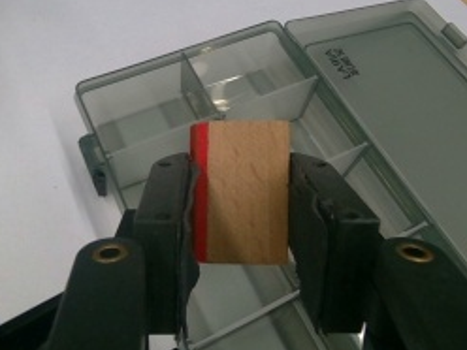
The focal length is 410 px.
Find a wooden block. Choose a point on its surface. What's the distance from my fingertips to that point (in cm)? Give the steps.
Where the fingertips would meet: at (237, 183), depth ≈ 11.2 cm
Wooden block: at (240, 147), depth ≈ 9.0 cm
Forward = object depth − fingertip depth = 9.0 − 11.2 = -2.2 cm
Right of the fingertips ≈ -0.1 cm
Down from the fingertips ≈ -0.9 cm
Straight-line distance = √(forward² + right² + down²) = √((-2.2)² + (-0.1)² + (-0.9)²) = 2.4 cm
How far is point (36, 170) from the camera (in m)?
0.24
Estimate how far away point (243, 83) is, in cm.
27.7
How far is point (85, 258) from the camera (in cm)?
6.7
